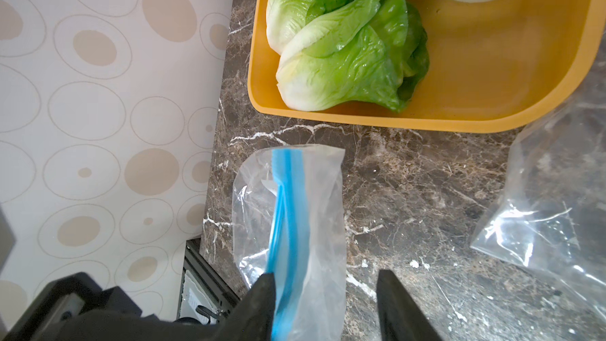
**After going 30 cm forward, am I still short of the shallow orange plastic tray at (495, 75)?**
no

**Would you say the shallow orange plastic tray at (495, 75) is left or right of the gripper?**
right

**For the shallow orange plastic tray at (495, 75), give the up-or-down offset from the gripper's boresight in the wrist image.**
up by 5 cm

